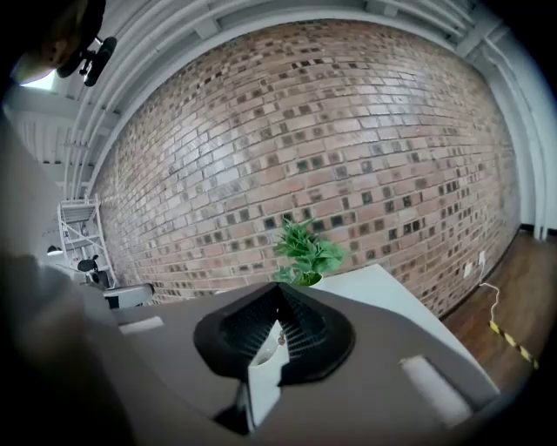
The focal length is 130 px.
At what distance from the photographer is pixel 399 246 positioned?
45.3cm

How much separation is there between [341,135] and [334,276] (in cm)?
58.2

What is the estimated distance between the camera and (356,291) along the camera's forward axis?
14.99 inches

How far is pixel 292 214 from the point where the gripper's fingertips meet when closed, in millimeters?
420

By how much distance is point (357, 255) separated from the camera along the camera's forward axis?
49.2 cm

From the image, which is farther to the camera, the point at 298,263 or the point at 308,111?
the point at 308,111

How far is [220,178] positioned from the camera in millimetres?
546

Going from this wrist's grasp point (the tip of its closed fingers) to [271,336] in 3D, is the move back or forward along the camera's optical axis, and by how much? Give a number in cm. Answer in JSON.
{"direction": "forward", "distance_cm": 18.3}

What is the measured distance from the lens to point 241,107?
0.49 meters

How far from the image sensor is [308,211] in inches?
19.85

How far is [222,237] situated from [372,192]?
0.67m

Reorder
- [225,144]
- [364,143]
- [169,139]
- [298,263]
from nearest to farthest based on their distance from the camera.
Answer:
[298,263], [364,143], [225,144], [169,139]

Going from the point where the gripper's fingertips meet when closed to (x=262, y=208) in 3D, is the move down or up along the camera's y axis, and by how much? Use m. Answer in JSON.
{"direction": "up", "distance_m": 0.099}

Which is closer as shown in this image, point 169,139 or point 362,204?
point 362,204

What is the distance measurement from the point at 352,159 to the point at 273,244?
46.9cm

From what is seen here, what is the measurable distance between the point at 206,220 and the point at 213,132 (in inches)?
16.85

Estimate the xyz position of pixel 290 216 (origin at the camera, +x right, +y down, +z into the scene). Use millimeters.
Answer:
(43, -13, 518)

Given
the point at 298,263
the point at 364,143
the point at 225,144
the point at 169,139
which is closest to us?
the point at 298,263

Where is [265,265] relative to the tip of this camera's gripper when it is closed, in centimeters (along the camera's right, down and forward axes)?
(-5.7, 14.9, 45.6)

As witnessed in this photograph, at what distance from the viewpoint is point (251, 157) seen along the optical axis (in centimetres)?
51.2

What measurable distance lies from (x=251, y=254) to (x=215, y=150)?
51.0 cm

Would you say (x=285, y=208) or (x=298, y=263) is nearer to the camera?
(x=298, y=263)

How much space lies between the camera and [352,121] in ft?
1.40

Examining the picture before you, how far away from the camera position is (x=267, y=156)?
502mm

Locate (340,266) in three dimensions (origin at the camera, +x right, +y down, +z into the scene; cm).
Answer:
(25.9, 20.0, 50.9)

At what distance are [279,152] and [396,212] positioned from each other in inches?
21.52

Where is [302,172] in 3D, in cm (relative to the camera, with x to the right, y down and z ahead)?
(8.9, -18.5, 48.9)
